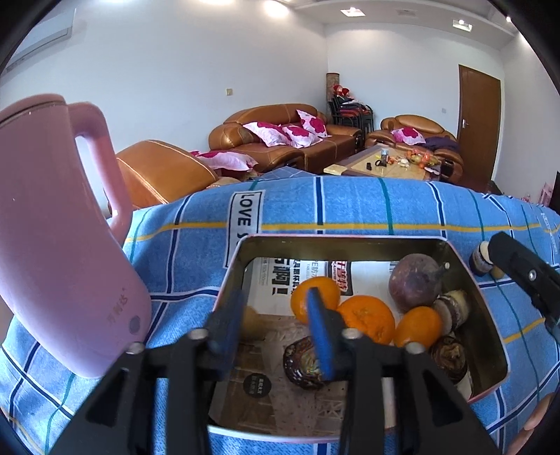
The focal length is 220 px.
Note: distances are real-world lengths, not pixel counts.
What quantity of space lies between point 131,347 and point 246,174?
1.244 m

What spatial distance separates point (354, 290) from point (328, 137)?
285.6 cm

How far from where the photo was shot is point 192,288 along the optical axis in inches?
7.63

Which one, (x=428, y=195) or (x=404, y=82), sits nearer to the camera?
(x=428, y=195)

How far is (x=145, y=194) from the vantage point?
75.9cm

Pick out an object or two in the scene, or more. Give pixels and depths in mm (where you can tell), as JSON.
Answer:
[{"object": "metal tin", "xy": [466, 280]}, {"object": "dark purple fruit", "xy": [415, 280], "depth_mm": 136}, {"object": "small yellow-brown fruit", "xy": [250, 318]}, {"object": "pink kettle", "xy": [59, 245]}, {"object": "blue checked cloth", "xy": [350, 206], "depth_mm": 218}]

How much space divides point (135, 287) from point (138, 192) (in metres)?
0.821

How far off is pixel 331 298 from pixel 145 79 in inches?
89.79

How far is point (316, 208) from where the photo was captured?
220 mm

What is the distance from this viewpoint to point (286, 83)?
2.601m

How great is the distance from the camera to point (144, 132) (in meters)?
1.559

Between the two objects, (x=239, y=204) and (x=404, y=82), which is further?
(x=404, y=82)

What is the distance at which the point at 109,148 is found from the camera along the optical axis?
165mm

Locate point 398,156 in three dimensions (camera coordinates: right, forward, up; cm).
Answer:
(110.3, 156.6, 73.2)

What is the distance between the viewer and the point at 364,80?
292.1cm

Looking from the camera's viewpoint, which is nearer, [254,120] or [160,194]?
[160,194]

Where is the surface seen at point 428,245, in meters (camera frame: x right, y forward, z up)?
(0.150, 0.168, -0.006)

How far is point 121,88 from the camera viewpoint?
117.8cm
